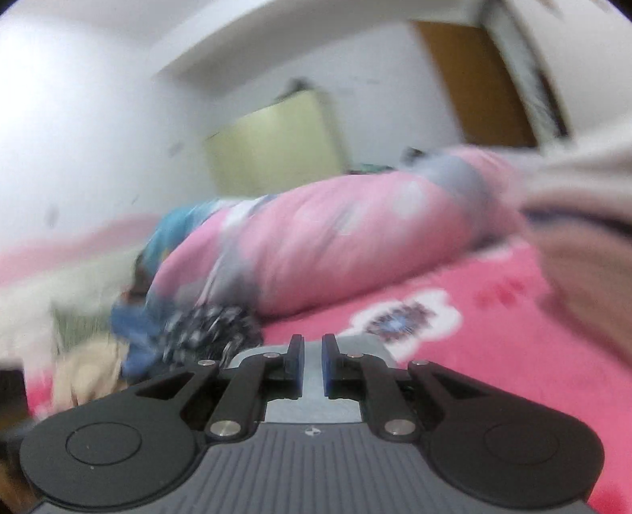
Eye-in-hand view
**Question:** What's the range from the camera to the surface at (x=348, y=160)? Answer in a sentence.
**Answer:** That's 2.40 metres.

**Question:** How far is the surface at (x=214, y=86) from where the picture was taken? Tell me briefly.
**Answer:** 2.61 metres.

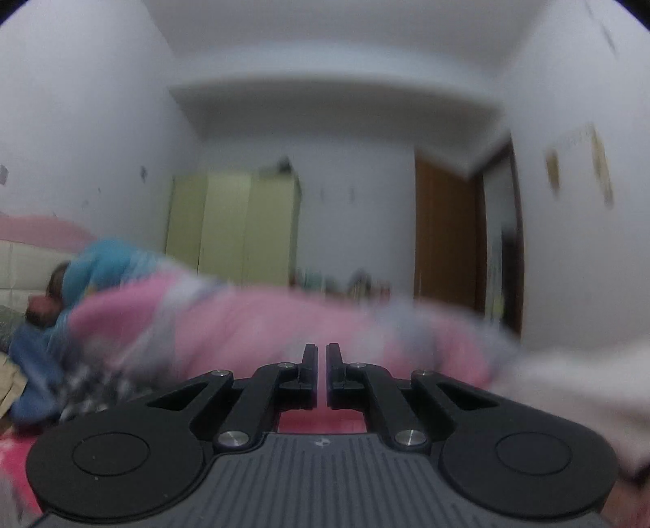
**Question:** What's the range from the camera to the surface at (x=229, y=262)? Answer in a sentence.
**Answer:** That's 2.18 metres.

**Question:** How far is the surface at (x=508, y=321) from where the picture was taken? Tell me briefly.
**Answer:** 1.89 metres.

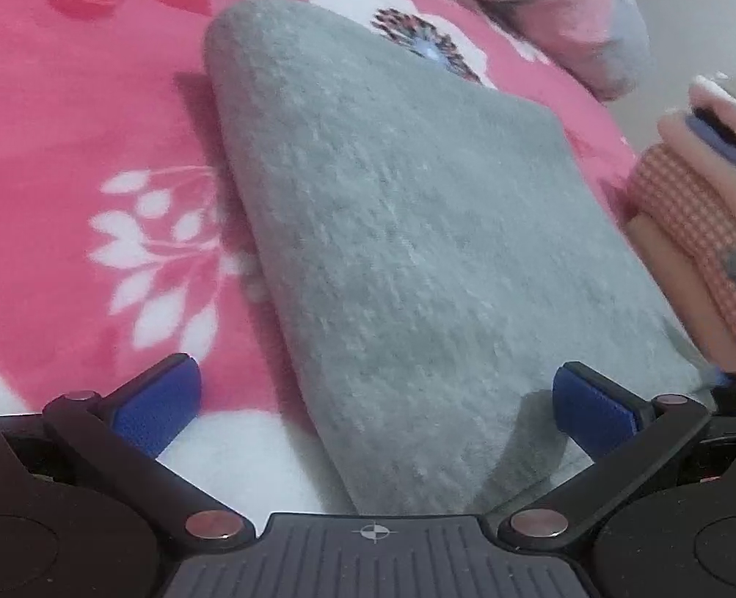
**Question:** What's the range from the camera to the surface at (x=212, y=139)? Answer in a sentence.
**Answer:** That's 0.22 metres.

**Question:** How far is the surface at (x=691, y=94) from where the picture was taken? Tell me briefly.
**Answer:** 0.48 metres.

